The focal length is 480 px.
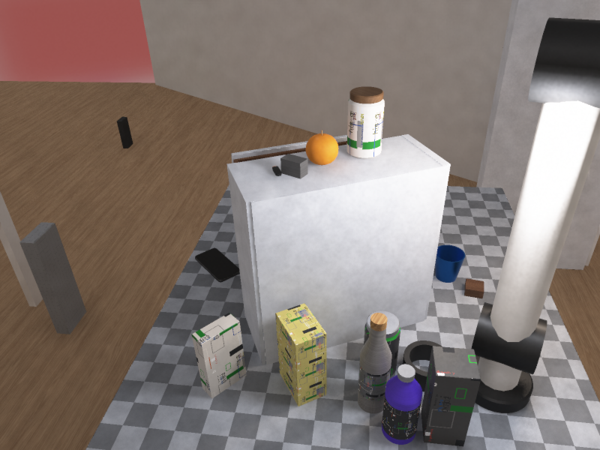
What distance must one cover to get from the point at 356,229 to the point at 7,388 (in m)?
1.83

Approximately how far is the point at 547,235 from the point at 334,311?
481 mm

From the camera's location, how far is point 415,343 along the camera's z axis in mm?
1066

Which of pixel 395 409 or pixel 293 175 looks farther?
pixel 293 175

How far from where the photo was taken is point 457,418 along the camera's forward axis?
0.87 m

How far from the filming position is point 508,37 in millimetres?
2059

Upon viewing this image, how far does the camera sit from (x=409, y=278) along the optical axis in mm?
1095

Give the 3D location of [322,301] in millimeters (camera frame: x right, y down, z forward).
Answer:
(48, 166, 1043)

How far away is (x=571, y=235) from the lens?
8.107ft

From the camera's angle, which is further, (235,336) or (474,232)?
(474,232)

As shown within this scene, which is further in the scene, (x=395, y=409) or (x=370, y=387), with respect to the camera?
(x=370, y=387)

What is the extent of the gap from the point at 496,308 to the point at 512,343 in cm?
7.4

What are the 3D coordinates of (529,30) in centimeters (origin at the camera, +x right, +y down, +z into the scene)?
(94.1, -79.9, 198.9)

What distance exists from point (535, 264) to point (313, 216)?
0.39 metres

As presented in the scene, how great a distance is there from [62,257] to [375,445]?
5.832ft

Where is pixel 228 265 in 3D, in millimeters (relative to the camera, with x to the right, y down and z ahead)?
(-205, 117, 1386)

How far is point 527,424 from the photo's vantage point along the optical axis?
944 millimetres

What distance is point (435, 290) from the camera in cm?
128.4

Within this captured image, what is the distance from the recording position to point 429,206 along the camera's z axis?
1003mm

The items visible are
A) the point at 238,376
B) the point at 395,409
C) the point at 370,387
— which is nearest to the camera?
the point at 395,409

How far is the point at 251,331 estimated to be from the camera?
1.16 metres

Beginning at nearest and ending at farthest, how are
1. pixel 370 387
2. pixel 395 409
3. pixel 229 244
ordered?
1. pixel 395 409
2. pixel 370 387
3. pixel 229 244

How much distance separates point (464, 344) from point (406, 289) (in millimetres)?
187
